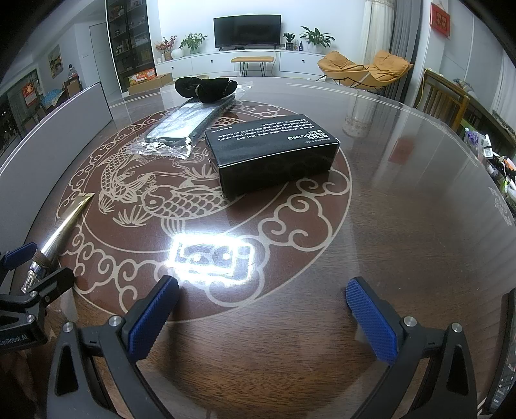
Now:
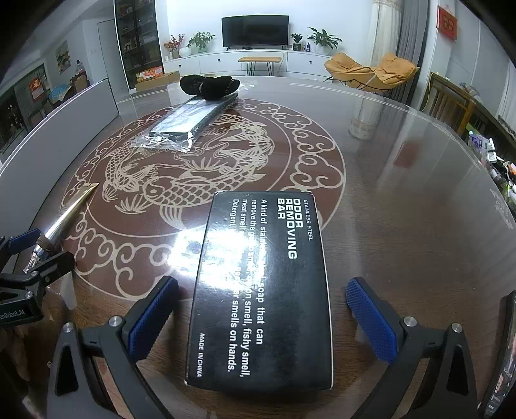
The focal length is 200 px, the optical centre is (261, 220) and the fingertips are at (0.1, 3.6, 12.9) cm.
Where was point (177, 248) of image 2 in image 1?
[182, 263]
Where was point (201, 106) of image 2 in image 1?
[198, 109]
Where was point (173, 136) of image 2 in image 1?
[171, 142]
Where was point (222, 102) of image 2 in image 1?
[219, 104]
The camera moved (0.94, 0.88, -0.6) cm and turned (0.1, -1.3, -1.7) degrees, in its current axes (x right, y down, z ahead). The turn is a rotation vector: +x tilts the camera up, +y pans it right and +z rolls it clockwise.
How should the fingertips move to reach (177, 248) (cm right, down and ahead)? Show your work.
Same point in image 1: (182, 263)
Lens distortion: too large to triangulate
Estimated depth: about 14.0 cm
Right of the camera: about -6.3 cm
Down from the camera: about 2.1 cm
From the fingertips = (right, down, depth) - fingertips = (-6.3, 2.1, 14.0) - (0.1, 3.6, 12.9) = (-6.4, -1.5, 1.1) cm
If I closed now, would that point be between the fingertips? no
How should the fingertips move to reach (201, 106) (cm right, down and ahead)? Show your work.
Same point in image 1: (198, 109)
Lens distortion: too large to triangulate
Estimated depth: about 26.0 cm
Right of the camera: about -9.2 cm
Down from the camera: about -17.5 cm
From the fingertips = (right, down, depth) - fingertips = (-9.2, -17.5, 26.0) - (0.1, 3.6, 12.9) = (-9.3, -21.1, 13.1) cm
If I closed now, would that point be between the fingertips? no
